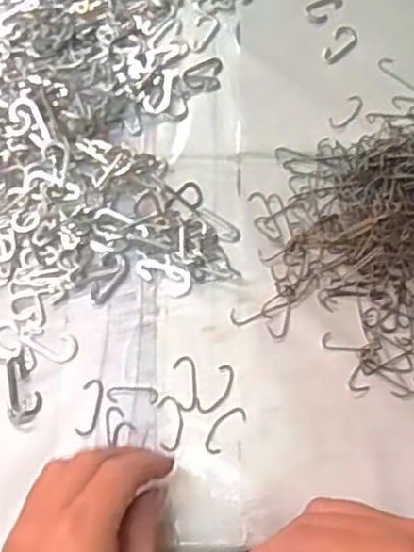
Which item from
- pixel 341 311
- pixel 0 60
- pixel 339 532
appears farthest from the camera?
pixel 0 60

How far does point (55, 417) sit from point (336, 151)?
0.847ft

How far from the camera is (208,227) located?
1.510 ft

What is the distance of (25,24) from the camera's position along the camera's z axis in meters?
0.52

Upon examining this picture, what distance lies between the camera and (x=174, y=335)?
0.43 metres

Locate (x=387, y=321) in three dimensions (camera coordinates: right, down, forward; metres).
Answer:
(0.116, 0.030, 0.434)

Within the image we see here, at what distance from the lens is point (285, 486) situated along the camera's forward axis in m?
0.39

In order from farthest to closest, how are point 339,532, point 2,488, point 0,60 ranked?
point 0,60 > point 2,488 > point 339,532

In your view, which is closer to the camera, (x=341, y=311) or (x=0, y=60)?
(x=341, y=311)

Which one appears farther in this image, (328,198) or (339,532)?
(328,198)

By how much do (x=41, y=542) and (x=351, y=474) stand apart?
0.19 meters

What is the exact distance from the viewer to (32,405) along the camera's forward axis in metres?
0.41

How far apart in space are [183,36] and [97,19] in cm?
6.5

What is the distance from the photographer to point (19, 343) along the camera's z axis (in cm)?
42.5

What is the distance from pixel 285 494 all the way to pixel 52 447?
137 mm

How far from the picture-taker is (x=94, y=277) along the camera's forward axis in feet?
1.46

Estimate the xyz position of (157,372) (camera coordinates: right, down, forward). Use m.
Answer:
(-0.030, 0.059, 0.418)

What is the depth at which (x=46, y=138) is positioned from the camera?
47.2cm

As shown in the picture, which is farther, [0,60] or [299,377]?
[0,60]

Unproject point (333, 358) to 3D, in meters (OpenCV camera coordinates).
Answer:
(0.079, 0.052, 0.421)

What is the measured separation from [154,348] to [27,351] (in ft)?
0.25

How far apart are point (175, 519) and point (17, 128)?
0.28 meters

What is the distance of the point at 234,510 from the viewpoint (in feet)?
1.27
